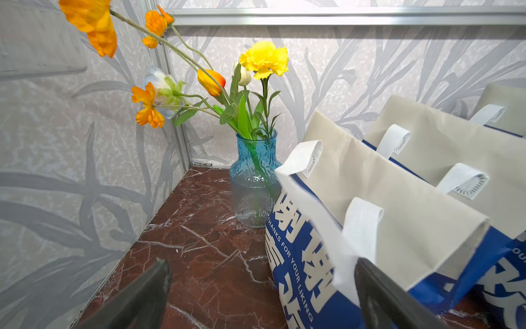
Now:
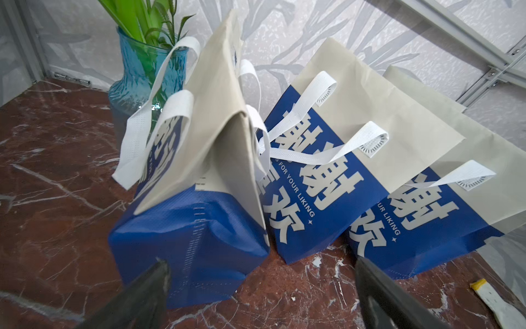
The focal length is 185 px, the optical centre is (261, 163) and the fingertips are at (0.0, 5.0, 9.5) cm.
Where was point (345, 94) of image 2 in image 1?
[422, 140]
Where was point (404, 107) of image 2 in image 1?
[498, 144]
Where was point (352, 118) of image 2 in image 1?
[437, 161]
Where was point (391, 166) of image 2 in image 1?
[503, 207]
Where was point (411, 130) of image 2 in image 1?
[516, 165]
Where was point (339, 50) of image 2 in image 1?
[406, 103]
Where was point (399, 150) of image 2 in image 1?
[507, 188]
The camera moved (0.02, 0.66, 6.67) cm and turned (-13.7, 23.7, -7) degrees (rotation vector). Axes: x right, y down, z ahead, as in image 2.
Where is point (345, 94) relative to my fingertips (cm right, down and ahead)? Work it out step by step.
Match in image 1: (422, 140)
Lens distortion: small, but non-square pixels can throw off triangulation
Depth ~ 23.4 cm
Right of the camera ~ 10.6 cm
Down from the camera ~ -8.2 cm
From the fingertips = (right, down, depth) - fingertips = (10.6, -8.2, 23.4) - (0.0, 5.0, 9.5) = (10.6, -13.2, 13.9) cm
Would closing now pinch that exact spot? no
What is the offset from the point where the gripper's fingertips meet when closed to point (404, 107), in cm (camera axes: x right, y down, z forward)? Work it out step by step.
Match in image 1: (498, 144)
Lens distortion: small
With the camera's turn undone = (498, 144) rotated by (13.7, -23.7, 7) degrees = (367, 128)
Parallax in x = 367 - 404 = -37 px
Pixels from centre = 367 - 261 = 106 px
Depth = (focal length * move right - pixels from centre * move ahead) / parallax = (185 * 0.02 - 106 * 6.67) / (-37) = (3.7 - 707.02) / (-37) = -703.32 / (-37) = 19.0 cm
Right of the camera ~ 14.7 cm
Down from the camera ~ -5.5 cm
From the fingertips = (right, down, depth) - fingertips = (14.7, -5.5, 19.0) - (0.0, 5.0, 9.5) = (14.7, -10.5, 9.5) cm
Would closing now pinch that exact spot? no
